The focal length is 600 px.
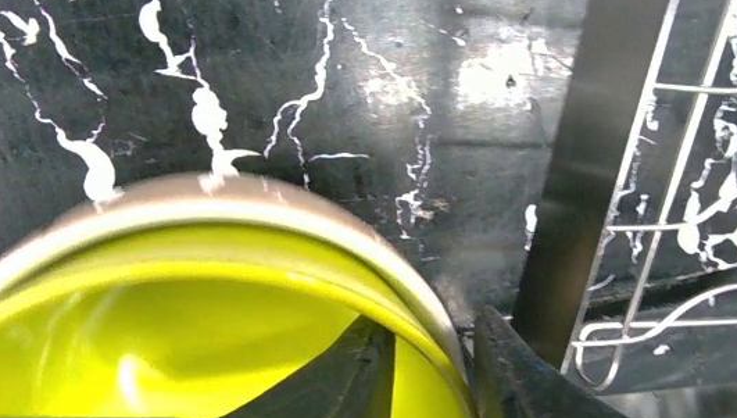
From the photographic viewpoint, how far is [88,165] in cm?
17.2

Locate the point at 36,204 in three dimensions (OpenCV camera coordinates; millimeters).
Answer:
(-89, -1, 174)

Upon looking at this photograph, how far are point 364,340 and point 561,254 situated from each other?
0.121 meters

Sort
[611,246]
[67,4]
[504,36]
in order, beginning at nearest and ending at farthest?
1. [67,4]
2. [504,36]
3. [611,246]

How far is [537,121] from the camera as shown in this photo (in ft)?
0.619

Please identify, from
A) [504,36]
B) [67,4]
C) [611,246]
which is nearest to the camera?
[67,4]

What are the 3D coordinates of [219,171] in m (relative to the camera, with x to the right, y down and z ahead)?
(-0.042, -0.010, 0.178)

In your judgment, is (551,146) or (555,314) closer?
(551,146)

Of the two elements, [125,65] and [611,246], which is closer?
[125,65]

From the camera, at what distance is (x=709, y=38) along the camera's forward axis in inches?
7.34

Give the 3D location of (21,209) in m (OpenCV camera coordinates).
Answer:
(-0.093, 0.000, 0.174)

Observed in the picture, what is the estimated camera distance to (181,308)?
0.176 meters

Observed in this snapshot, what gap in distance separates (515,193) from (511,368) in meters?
0.111

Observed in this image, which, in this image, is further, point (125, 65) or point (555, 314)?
point (555, 314)

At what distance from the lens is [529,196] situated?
0.654 feet

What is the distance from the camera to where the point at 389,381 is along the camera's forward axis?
5.08 inches

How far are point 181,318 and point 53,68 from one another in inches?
2.85

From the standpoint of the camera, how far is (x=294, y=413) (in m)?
0.080

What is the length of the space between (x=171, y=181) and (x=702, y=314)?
0.695 ft

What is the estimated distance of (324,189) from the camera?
186 mm

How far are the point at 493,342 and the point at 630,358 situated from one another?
0.529ft

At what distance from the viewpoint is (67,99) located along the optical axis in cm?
16.4

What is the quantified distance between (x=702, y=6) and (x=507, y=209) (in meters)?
0.089
